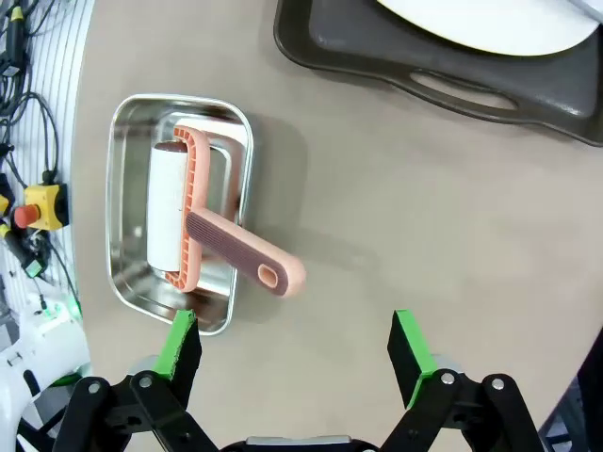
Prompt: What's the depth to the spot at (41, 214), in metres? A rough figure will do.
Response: Approx. 0.48 metres

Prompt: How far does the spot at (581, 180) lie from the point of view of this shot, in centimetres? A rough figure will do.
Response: Approx. 22 centimetres

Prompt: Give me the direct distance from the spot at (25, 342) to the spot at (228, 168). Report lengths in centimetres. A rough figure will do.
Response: Approx. 59 centimetres

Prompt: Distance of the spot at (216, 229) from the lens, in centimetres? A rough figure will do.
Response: Approx. 22 centimetres

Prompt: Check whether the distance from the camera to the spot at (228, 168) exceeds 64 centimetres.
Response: No

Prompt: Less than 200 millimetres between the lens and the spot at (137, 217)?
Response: No

